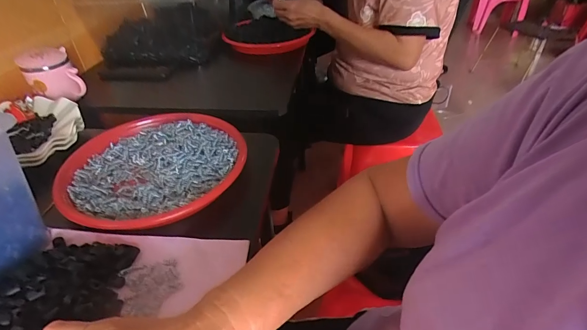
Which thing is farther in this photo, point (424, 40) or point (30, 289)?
point (424, 40)

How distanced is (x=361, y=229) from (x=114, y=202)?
29.3cm

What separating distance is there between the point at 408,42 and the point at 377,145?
1.095 feet

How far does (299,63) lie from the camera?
3.051 ft

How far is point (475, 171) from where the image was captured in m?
0.25

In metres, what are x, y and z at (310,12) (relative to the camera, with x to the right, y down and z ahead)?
(0.038, -0.347, 0.775)

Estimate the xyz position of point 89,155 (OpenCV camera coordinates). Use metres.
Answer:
(-0.292, -0.014, 0.486)

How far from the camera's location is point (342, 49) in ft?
2.83

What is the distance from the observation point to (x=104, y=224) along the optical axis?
366 millimetres

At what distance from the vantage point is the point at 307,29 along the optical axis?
860 mm

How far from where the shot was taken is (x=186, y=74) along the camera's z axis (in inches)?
31.57

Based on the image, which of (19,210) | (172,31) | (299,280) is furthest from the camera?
(172,31)

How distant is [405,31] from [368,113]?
25.1cm

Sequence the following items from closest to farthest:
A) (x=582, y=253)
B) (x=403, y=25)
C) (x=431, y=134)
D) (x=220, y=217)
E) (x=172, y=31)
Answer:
(x=582, y=253)
(x=220, y=217)
(x=403, y=25)
(x=172, y=31)
(x=431, y=134)

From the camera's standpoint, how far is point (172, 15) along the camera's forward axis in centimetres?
82.5

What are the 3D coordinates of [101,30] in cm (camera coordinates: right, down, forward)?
(-48.3, -33.8, 85.4)

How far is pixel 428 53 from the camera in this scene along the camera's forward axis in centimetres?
82.9

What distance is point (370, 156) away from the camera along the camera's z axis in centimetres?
103.5

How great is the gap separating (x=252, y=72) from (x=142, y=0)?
1.182ft

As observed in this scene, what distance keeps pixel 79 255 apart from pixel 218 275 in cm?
13.8

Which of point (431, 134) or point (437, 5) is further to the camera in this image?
point (431, 134)

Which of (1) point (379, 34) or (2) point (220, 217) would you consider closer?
(2) point (220, 217)

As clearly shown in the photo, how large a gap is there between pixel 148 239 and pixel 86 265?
0.207ft
